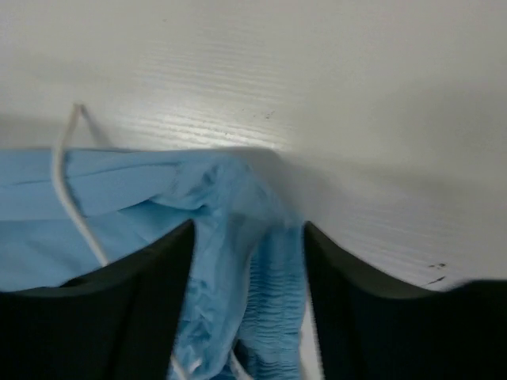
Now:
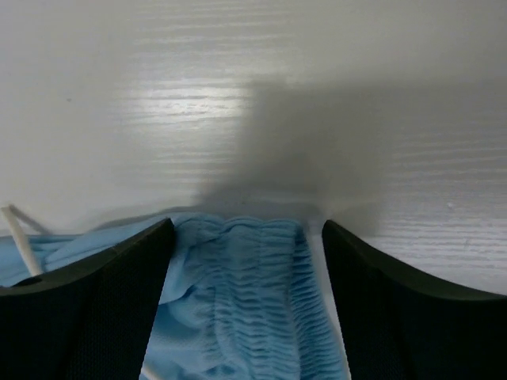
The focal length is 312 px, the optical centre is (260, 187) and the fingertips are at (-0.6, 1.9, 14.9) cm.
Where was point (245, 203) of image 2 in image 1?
[268, 118]
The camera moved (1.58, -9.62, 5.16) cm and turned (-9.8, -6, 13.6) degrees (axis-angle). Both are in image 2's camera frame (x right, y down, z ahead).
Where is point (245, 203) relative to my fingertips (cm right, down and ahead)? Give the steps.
In image 1: (268, 118)
Lens distortion: small
Corrected for the turn = (268, 118) rotated by (9.8, 6, -13.6) degrees = (278, 55)
Disparity in y = 55 - 203 = -148 px
Pixels from centre = 55 - 187 = -132 px
Depth = (focal length × move down - pixels from centre × move ahead) / disparity = (312 × (-9.62) - (-132) × 5.16) / (-148) = (-3001.44 - (-681.12)) / (-148) = -2320.32 / (-148) = 15.7 cm
Right of the camera = (x - centre x) × depth / focal length = (245 - 260) × 15.7 / 312 = -0.8 cm
Down from the camera = (y - centre y) × depth / focal length = (203 - 187) × 15.7 / 312 = 0.8 cm
From the fingertips = (right, down, depth) - fingertips = (-0.8, 0.8, 15.7) - (-0.6, 1.9, 14.9) = (-0.2, -1.1, 0.8) cm
Is that point where the fingertips would close? maybe
